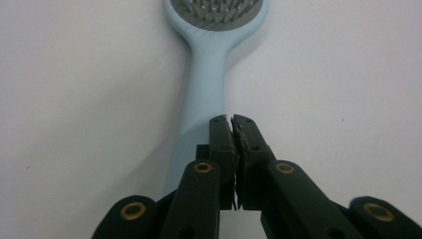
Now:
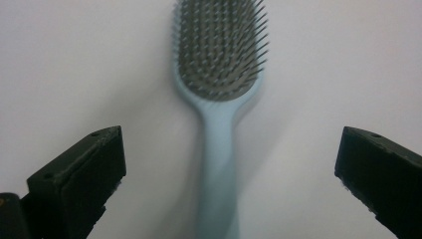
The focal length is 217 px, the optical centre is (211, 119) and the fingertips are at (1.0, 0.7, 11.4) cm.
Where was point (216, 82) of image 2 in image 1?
[211, 8]
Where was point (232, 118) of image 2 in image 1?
[226, 52]
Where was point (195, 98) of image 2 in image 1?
[185, 24]
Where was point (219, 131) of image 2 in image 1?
[209, 61]
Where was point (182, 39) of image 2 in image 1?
out of view
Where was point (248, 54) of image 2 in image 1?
out of view
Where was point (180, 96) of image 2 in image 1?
[169, 24]
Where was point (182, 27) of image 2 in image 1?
out of view
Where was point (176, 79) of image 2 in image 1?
[166, 2]
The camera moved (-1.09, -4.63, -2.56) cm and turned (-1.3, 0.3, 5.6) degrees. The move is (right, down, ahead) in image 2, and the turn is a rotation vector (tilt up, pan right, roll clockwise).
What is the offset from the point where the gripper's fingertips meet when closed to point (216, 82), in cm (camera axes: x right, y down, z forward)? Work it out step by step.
In image 1: (211, 8)
Lens distortion: small
Without the rotation = (211, 8) rotated by (1.3, -0.3, -5.6) degrees = (199, 2)
Shift in y = 2 - 82 = -80 px
Pixels from centre = 2 - 119 = -117 px
Depth = (focal length · move down - pixels from centre · move ahead) / shift = (217 · (-4.63) - (-117) · (-2.56)) / (-80) = (-1004.71 - 299.52) / (-80) = -1304.23 / (-80) = 16.3 cm
Right of the camera = (x - centre x) · depth / focal length = (216 - 211) · 16.3 / 217 = 0.4 cm
Down from the camera = (y - centre y) · depth / focal length = (82 - 119) · 16.3 / 217 = -2.8 cm
Offset = (right, down, depth) - fingertips = (0.4, -2.8, 16.3) - (1.0, 0.7, 11.4) = (-0.6, -3.5, 4.9) cm
Between the fingers? no
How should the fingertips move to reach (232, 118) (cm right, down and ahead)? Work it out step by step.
In image 1: (226, 52)
Lens distortion: small
Without the rotation = (226, 52) rotated by (1.3, -0.3, -5.6) degrees = (218, 45)
Shift in y = 45 - 118 = -73 px
Pixels from centre = 45 - 119 = -74 px
Depth = (focal length · move down - pixels from centre · move ahead) / shift = (217 · (-4.63) - (-74) · (-2.56)) / (-73) = (-1004.71 - 189.44) / (-73) = -1194.15 / (-73) = 16.4 cm
Right of the camera = (x - centre x) · depth / focal length = (232 - 211) · 16.4 / 217 = 1.6 cm
Down from the camera = (y - centre y) · depth / focal length = (118 - 119) · 16.4 / 217 = -0.1 cm
Offset = (right, down, depth) - fingertips = (1.6, -0.1, 16.4) - (1.0, 0.7, 11.4) = (0.6, -0.8, 5.0) cm
Between the fingers? no
